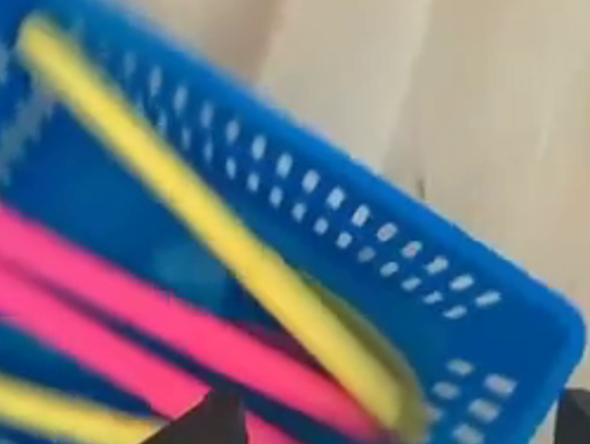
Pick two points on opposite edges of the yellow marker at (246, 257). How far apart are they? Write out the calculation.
Real span ~ 12.8 cm
Opposite edges: (23, 26), (405, 422)
Apparent span = sqrt((405 - 23)**2 + (422 - 26)**2) = 550 px
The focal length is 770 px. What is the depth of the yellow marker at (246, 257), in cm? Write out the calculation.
Depth = focal length * real span / apparent span = 770 * 12.8 / 550 = 17.9 cm
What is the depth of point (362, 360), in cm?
18.8
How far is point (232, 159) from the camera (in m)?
0.187
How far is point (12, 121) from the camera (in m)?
0.188
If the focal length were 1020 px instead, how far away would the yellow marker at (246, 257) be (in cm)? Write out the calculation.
Depth = focal length * real span / apparent span = 1020 * 12.8 / 550 = 23.7 cm
